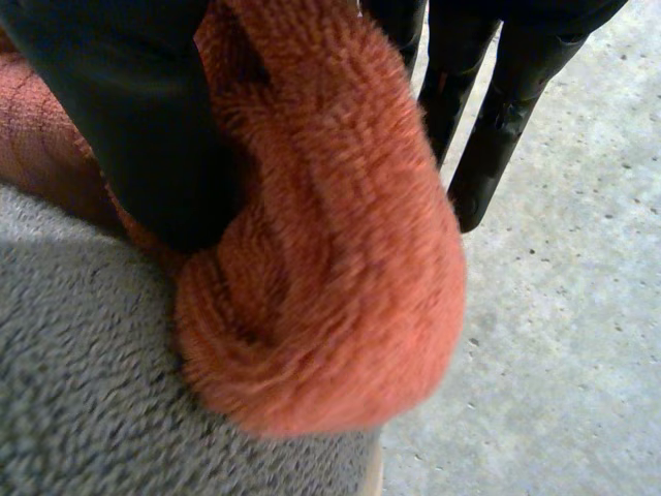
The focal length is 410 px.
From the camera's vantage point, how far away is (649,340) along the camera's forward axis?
1.640ft

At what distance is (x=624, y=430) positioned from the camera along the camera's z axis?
0.490 m

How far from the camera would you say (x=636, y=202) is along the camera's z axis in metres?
0.529

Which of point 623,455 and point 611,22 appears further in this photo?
point 611,22

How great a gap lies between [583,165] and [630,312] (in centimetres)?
20.0

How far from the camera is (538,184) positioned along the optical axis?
557 millimetres

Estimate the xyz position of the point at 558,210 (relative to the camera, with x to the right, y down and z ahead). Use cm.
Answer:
(31.2, -4.6, 54.6)

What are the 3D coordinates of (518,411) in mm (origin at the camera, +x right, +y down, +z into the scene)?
(246, 214, 517)

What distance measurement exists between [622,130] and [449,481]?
0.520 m

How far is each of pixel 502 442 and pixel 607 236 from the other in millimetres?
301

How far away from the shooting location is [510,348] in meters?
0.530

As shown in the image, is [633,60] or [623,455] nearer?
[623,455]

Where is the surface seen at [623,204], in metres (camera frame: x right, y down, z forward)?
(0.391, -0.054, 0.532)

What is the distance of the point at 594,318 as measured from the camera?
51.6cm

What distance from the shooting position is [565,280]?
1.740 feet

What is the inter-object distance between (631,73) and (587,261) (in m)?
0.272

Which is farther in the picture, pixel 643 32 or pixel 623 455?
pixel 643 32

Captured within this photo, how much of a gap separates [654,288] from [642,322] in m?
0.046

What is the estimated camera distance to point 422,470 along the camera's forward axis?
52.8cm

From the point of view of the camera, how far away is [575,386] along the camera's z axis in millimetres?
508

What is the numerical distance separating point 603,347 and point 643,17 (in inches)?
18.20
